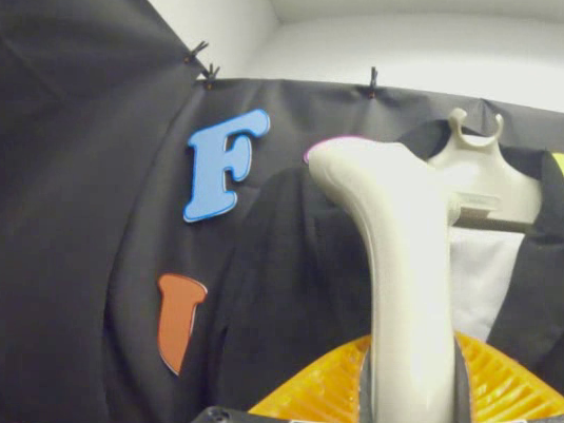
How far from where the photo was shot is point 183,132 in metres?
0.952

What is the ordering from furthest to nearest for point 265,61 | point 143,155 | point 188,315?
1. point 265,61
2. point 143,155
3. point 188,315

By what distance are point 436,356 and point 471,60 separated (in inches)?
59.41

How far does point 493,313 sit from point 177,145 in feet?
3.012

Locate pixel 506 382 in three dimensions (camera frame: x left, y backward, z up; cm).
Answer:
(-6.1, -7.4, -6.3)

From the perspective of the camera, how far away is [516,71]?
3.238 ft

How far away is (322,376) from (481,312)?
0.505 feet

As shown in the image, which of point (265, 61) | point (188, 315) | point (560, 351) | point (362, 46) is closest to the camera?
point (560, 351)

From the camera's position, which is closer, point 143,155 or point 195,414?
point 195,414

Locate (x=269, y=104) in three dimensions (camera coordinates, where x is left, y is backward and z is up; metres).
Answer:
(0.056, -0.971, 0.353)

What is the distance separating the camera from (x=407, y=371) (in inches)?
3.56

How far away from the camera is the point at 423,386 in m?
0.085

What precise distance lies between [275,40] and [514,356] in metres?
2.099

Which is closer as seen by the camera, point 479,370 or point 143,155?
point 479,370

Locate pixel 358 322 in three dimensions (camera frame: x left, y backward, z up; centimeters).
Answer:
(-4.6, -21.1, -8.4)

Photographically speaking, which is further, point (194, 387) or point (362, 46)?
point (362, 46)

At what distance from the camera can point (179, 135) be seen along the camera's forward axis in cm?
94.3

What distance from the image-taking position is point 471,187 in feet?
0.852

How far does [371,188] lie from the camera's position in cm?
14.0

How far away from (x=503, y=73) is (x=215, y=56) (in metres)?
1.406

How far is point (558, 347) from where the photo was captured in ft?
0.514

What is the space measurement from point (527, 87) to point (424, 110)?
51.5cm

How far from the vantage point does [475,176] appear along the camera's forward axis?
0.264 meters
